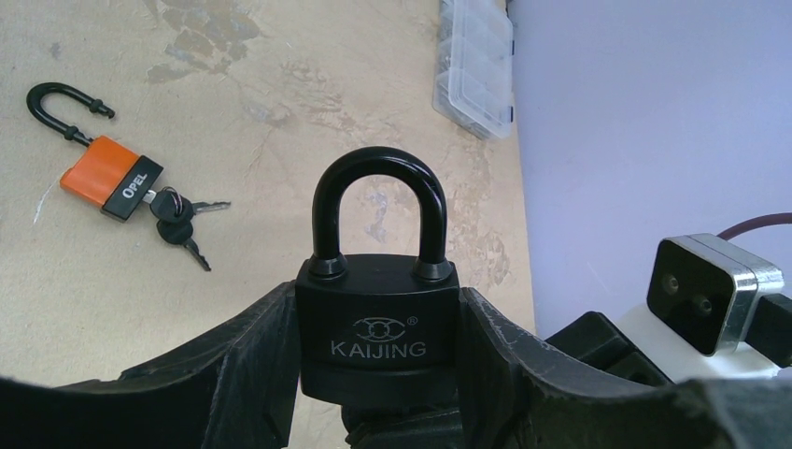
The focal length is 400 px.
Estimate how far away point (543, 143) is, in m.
0.735
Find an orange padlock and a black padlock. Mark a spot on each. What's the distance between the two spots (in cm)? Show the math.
Orange padlock: at (111, 178), depth ~ 26.0 cm
Black padlock: at (377, 299), depth ~ 12.1 cm
Gap in the image plane ~ 19.0 cm
Depth gap = 26.0 - 12.1 = 13.9 cm
Total distance = sqrt(gap in the image plane**2 + depth gap**2) = sqrt(19.0**2 + 13.9**2) = 23.5 cm
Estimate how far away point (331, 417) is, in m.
0.387
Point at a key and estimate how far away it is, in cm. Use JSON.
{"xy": [174, 231], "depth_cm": 29.4}
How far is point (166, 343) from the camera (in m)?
0.293
